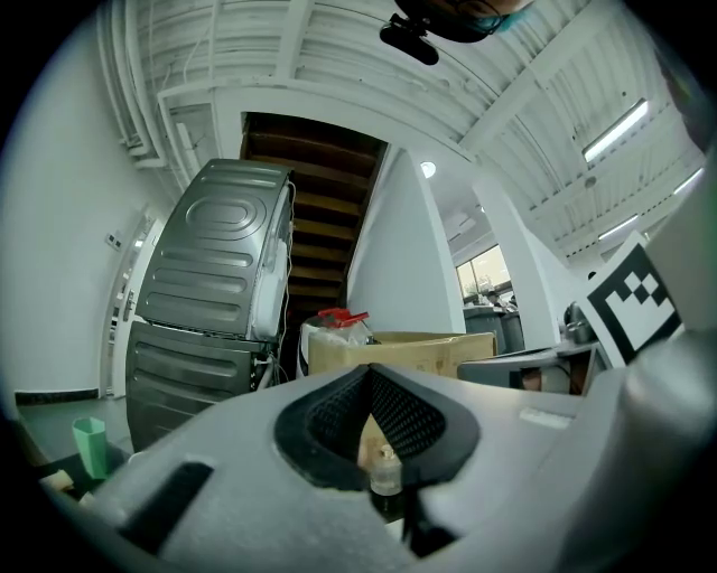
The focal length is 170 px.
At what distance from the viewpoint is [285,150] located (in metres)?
1.145

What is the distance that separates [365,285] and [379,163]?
1186 millimetres

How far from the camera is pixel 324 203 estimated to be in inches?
58.58

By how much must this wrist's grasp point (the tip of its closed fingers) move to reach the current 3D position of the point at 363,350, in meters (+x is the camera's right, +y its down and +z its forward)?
(-0.005, 0.071, 0.191)

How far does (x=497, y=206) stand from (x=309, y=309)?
94.79 inches

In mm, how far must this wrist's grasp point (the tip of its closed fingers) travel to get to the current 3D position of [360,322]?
511

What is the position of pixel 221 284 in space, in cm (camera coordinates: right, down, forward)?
(-45.9, 0.3, 45.9)

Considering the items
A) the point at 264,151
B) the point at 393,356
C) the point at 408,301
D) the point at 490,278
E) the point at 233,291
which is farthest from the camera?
the point at 490,278

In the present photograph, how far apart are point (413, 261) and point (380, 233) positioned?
645 mm

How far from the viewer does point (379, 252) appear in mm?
1521

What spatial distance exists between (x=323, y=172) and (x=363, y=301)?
1302 mm

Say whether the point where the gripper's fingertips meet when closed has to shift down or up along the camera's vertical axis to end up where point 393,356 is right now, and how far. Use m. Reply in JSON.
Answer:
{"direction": "down", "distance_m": 0.090}

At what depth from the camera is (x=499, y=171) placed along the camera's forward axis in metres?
1.425

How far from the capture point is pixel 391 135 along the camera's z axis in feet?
3.477

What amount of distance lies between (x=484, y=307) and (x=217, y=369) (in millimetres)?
1283

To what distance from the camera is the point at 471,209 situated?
439.9cm

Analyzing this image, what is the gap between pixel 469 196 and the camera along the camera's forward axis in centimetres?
394.7

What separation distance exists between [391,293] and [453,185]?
4.180 m

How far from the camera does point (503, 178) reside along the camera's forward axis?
1.488 metres

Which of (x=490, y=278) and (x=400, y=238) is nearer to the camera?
(x=400, y=238)

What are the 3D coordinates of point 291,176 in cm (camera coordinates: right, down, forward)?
(-36.0, -55.5, 74.8)

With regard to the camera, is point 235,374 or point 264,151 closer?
point 235,374

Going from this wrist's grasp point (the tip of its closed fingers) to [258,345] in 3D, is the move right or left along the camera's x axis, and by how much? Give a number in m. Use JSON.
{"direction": "left", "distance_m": 0.327}

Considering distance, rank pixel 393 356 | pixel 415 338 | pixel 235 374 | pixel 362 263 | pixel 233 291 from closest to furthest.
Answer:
pixel 393 356, pixel 235 374, pixel 233 291, pixel 415 338, pixel 362 263

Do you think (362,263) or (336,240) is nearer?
(336,240)

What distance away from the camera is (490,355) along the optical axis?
43.7 centimetres

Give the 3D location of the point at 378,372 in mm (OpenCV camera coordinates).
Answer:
(10, 55, 97)
